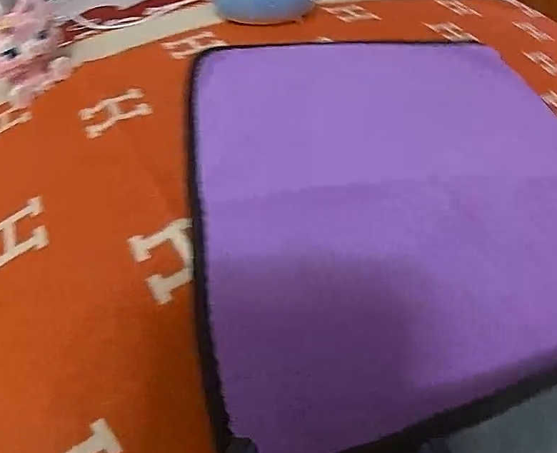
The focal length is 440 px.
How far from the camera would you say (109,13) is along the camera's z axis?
0.460 meters

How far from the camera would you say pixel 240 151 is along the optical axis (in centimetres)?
25.0

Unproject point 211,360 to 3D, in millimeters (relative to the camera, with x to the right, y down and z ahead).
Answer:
(-27, 51, 166)

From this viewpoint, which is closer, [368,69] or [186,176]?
[186,176]

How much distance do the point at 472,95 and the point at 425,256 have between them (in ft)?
0.598

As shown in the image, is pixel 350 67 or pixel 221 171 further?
pixel 350 67

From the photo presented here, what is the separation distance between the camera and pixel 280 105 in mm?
284

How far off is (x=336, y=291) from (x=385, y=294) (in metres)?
0.022

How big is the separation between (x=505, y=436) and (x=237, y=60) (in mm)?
307

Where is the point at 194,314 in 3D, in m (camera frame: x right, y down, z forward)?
(-0.036, 0.036, 0.181)

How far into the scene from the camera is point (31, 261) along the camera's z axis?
20.6 cm

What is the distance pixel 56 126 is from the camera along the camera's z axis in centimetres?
28.9

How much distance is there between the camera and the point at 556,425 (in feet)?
0.425

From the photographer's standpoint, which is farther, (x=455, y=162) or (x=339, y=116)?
(x=339, y=116)

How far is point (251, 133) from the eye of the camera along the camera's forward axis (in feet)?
0.860

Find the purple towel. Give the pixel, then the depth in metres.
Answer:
(393, 213), 0.220 metres

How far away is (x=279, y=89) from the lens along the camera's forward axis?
29.7 cm

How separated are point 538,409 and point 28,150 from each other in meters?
0.329
